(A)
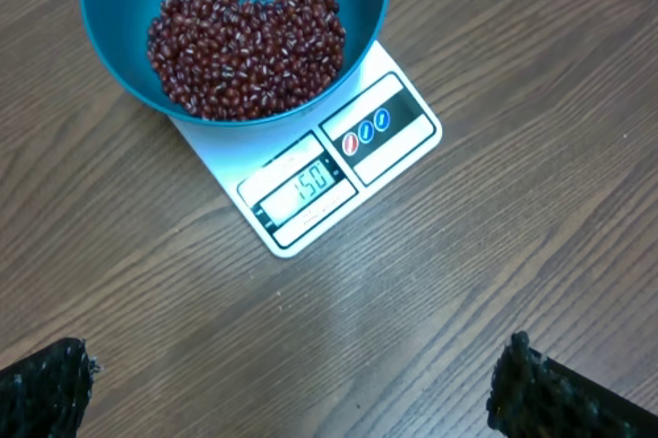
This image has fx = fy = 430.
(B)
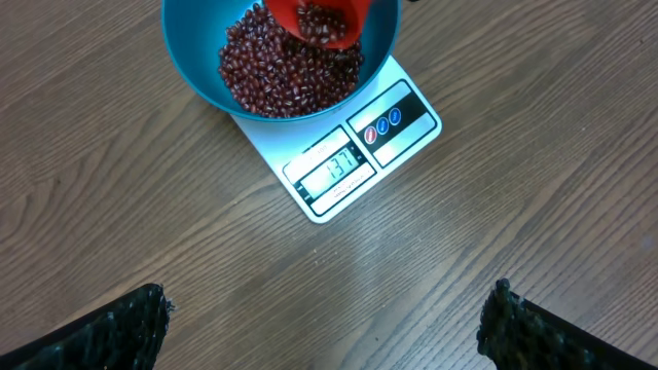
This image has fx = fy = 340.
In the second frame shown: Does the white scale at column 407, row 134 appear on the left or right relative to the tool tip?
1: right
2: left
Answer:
1
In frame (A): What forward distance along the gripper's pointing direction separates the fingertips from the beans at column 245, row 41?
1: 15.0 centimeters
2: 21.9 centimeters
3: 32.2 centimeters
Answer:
2
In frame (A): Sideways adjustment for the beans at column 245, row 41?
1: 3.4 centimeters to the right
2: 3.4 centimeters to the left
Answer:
2
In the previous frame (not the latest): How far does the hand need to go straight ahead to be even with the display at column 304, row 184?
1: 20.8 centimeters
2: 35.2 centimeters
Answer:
1
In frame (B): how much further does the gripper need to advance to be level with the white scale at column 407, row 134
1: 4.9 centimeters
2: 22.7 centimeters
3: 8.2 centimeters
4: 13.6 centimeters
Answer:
2
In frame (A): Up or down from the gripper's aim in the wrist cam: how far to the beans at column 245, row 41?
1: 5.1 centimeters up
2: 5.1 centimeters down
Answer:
1
